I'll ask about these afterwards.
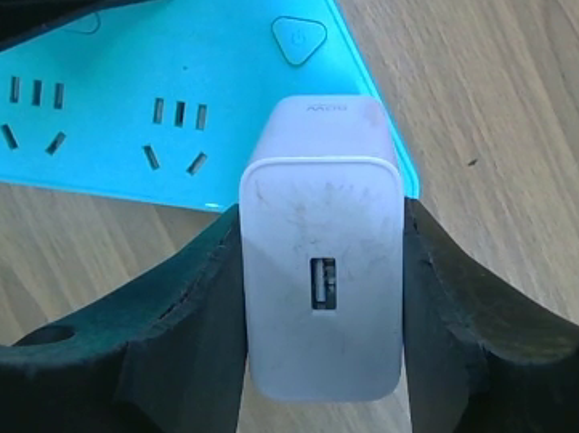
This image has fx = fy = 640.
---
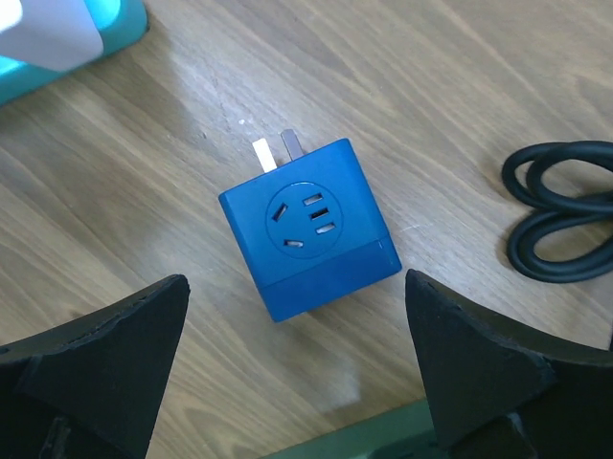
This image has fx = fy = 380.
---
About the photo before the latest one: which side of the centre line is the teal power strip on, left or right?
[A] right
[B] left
[B] left
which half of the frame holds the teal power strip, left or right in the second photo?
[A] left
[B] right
[A] left
